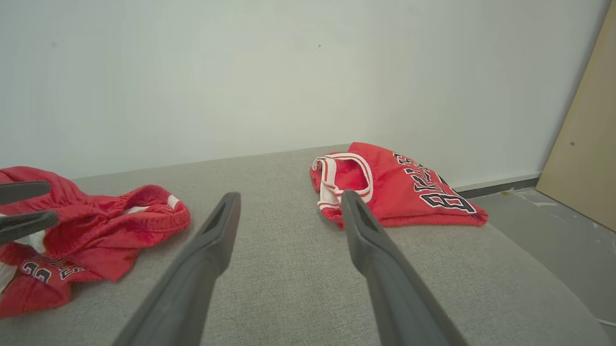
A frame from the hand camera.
[request] Under 0.3 meters from the camera, the spot at x=340, y=19?
[reply] No
[request] Distance from the spot at x=59, y=2 to the spot at x=340, y=19, in metres? Roughly is fine.
[reply] 0.59 meters
[request] depth from camera for the spot at x=398, y=35
(Unit: metres) Roughly is fine.
[reply] 0.66 meters
[request] camera to the spot at x=526, y=26 distance pls
(Unit: metres) Roughly is fine.
[reply] 0.72 meters
[request] Looking at this photo, is the spot at x=534, y=322 farther from the camera than the spot at x=381, y=189?
[reply] No
[request] What distance is the spot at x=252, y=308 from the camera at, in metres? Roughly is fine.
[reply] 0.21 meters
